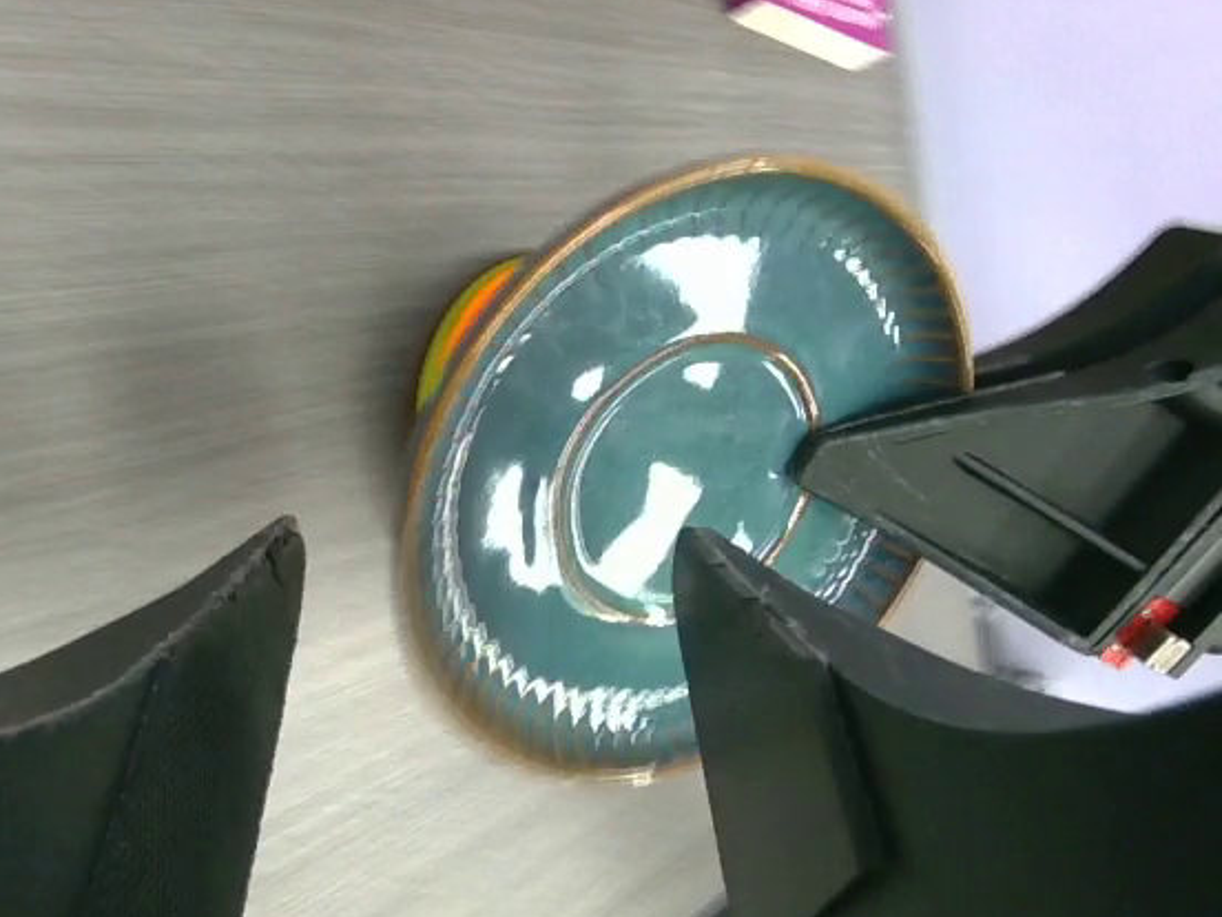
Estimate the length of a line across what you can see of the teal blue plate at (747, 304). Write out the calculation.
Real size ≈ 13.6 cm
Opposite edges: (421, 655), (938, 259)
Apparent size = √((938 - 421)² + (655 - 259)²) = 651 px
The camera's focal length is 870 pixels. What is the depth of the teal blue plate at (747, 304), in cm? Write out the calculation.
Depth = focal length · real size / apparent size = 870 · 13.6 / 651 = 18.2 cm
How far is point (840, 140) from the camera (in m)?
0.55
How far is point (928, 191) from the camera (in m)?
0.63
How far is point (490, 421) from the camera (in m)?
0.17
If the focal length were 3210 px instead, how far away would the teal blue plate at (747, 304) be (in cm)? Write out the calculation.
Depth = focal length · real size / apparent size = 3210 · 13.6 / 651 = 67.1 cm
